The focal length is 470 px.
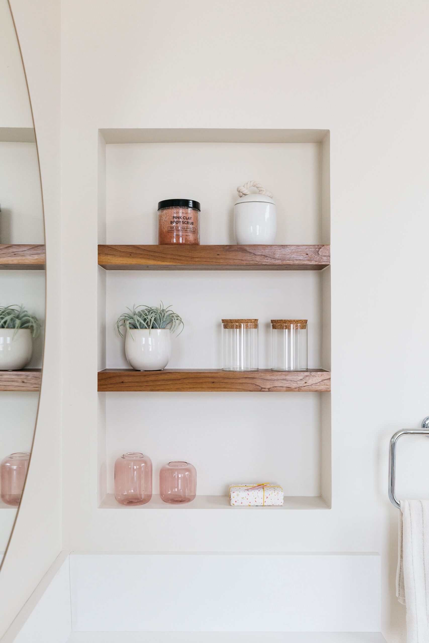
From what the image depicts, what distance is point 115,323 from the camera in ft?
3.92

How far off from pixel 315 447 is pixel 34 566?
0.68 metres

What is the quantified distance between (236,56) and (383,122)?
377 millimetres

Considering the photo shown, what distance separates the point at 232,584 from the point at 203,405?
0.41 meters

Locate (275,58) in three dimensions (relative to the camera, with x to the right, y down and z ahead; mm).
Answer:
(143, -615, 1101)

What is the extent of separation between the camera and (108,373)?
107 cm

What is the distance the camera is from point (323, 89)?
3.62 ft

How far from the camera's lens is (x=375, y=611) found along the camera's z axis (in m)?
1.07

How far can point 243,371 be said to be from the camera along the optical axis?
3.65ft

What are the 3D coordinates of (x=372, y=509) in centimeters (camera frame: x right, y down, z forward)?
(37, 44, 109)

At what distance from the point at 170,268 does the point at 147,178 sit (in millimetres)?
249

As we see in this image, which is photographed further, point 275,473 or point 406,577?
point 275,473

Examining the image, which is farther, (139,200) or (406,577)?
(139,200)

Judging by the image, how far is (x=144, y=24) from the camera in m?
1.09

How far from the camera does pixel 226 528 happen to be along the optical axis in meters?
1.09

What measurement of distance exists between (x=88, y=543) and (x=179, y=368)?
0.45 m

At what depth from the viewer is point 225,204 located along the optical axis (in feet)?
3.96

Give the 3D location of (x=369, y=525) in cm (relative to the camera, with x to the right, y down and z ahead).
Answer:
(36, 47, 109)

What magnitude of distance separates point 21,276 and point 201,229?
56 centimetres

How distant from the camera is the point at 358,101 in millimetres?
1104
